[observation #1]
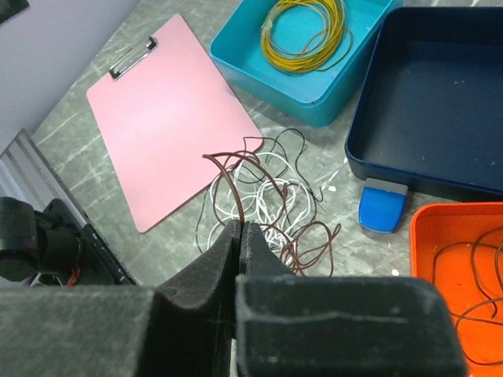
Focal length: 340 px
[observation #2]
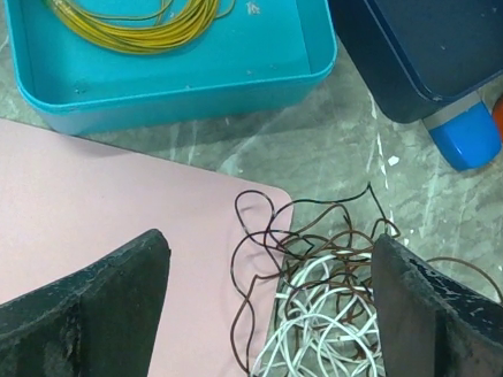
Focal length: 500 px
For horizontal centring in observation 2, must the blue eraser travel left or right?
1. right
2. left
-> 2.
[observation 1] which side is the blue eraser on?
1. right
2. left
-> 1.
